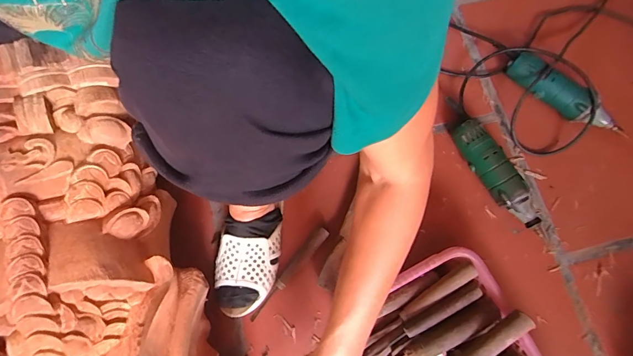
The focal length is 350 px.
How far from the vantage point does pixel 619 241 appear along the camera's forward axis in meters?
0.598

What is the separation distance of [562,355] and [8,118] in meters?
0.785

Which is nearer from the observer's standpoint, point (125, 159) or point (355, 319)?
point (355, 319)

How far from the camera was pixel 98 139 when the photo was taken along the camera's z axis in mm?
404

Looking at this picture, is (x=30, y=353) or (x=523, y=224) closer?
(x=30, y=353)

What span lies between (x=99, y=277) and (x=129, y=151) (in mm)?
155

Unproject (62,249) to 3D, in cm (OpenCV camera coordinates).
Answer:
(-26.0, 7.3, 36.2)

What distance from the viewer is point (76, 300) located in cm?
36.2

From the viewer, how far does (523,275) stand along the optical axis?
1.800 ft

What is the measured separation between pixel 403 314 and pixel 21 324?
42.4cm

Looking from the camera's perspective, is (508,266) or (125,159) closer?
(125,159)

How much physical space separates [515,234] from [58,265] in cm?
61.9

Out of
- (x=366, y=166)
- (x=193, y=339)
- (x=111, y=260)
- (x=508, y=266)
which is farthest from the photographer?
(x=508, y=266)

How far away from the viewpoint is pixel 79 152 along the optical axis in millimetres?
397

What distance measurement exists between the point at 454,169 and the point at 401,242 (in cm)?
31.6

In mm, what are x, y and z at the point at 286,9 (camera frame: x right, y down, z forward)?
(-12, -65, 136)

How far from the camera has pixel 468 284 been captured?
47.3 centimetres

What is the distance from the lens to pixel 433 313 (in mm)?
451

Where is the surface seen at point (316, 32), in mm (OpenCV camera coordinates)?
(0, -60, 145)

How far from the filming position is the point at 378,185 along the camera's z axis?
12.91 inches

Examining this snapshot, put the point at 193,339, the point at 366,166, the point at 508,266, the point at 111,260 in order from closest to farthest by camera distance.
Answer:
the point at 366,166 < the point at 111,260 < the point at 193,339 < the point at 508,266

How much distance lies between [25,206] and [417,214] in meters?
0.394

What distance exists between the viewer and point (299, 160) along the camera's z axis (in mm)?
193
